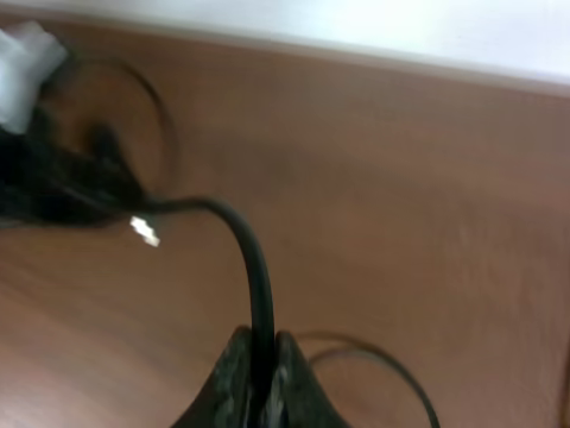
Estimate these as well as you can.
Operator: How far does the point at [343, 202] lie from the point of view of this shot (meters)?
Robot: 0.432 m
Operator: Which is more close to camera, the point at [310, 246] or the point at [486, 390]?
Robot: the point at [486, 390]
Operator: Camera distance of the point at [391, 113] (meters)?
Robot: 0.469 m
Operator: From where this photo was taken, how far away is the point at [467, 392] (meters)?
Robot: 0.335 m
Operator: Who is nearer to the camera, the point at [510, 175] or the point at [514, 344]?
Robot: the point at [514, 344]
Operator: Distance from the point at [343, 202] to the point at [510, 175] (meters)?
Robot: 0.173 m
